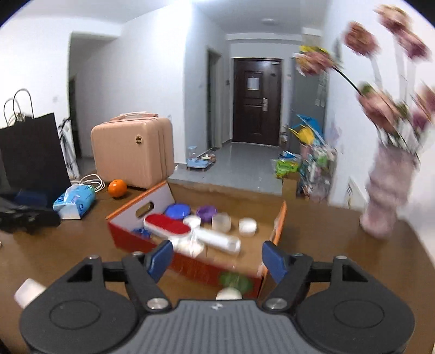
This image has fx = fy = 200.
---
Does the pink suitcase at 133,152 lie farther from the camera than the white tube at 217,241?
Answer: Yep
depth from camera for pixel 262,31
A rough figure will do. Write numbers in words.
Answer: Three hundred fifteen centimetres
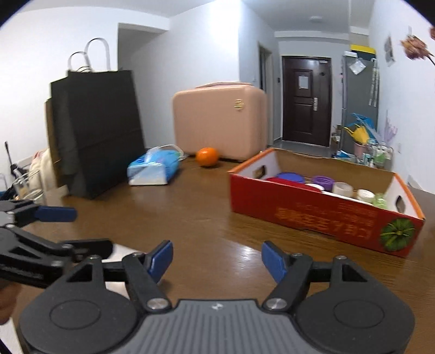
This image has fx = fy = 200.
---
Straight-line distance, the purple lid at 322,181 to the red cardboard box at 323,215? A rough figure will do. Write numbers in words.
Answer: Nineteen centimetres
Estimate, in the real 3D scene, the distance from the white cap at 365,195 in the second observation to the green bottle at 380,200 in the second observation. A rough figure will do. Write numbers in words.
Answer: Six centimetres
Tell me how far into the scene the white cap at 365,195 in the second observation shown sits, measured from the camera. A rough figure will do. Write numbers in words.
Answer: Thirty-five centimetres
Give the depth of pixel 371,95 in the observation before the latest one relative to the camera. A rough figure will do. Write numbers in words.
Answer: Twenty-five centimetres
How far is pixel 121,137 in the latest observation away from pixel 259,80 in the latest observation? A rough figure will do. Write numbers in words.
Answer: Three hundred thirty-one centimetres
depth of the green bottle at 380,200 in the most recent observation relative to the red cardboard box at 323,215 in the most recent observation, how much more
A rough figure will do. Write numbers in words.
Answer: Four centimetres
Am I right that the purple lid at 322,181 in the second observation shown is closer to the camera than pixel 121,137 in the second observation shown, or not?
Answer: Yep
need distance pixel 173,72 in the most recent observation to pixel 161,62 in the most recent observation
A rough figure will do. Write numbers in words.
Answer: Thirty-nine centimetres
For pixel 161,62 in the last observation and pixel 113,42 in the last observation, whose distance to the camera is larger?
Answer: Pixel 161,62 in the last observation
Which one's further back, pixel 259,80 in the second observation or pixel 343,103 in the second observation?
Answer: Pixel 259,80 in the second observation
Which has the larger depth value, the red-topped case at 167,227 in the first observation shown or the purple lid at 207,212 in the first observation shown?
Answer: The purple lid
